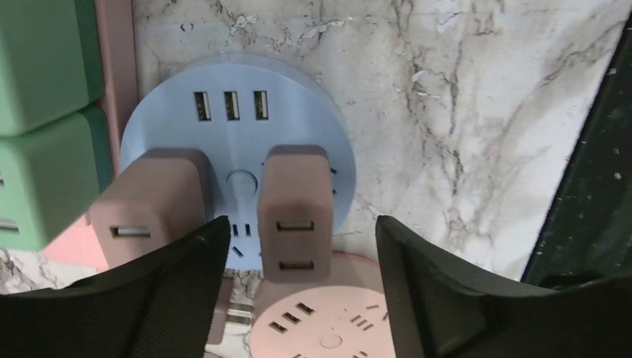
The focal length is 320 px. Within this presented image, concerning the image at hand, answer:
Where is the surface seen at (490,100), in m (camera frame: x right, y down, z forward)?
(0.090, -0.043, 0.169)

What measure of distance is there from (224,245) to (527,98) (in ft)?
0.558

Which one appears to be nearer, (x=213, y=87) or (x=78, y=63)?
(x=78, y=63)

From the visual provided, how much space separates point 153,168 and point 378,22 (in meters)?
0.115

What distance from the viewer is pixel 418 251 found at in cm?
9.9

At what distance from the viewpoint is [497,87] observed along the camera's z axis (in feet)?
0.543

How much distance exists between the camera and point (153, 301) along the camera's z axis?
78 mm

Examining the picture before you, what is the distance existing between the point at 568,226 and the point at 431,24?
0.168 metres

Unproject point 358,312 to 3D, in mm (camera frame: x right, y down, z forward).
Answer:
(24, 81, 201)

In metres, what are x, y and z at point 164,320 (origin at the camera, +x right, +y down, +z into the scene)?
(-0.040, 0.036, 0.084)

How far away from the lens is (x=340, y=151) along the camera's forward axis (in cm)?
14.6

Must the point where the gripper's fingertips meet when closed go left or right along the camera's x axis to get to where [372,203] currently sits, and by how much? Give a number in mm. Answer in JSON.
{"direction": "right", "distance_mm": 40}

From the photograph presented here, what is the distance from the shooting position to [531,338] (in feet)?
0.164

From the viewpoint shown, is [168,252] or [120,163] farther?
[120,163]

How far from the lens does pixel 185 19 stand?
0.141 m

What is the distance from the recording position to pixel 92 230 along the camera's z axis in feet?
0.516

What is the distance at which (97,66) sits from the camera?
117 millimetres

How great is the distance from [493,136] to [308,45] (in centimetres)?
11.3

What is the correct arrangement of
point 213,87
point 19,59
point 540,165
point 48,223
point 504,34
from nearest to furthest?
1. point 19,59
2. point 48,223
3. point 213,87
4. point 504,34
5. point 540,165

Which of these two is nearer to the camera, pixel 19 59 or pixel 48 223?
pixel 19 59

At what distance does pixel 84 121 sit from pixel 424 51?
14.7 cm

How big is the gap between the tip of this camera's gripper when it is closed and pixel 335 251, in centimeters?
7.1

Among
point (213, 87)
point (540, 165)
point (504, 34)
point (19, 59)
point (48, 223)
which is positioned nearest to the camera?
point (19, 59)

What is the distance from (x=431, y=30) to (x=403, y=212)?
0.103 meters

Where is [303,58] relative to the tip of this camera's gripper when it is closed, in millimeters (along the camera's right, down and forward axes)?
(0, -77, 3)

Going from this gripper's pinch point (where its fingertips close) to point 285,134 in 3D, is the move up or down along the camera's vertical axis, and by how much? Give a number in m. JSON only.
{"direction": "up", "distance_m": 0.039}

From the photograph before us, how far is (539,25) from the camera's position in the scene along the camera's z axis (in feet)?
0.498
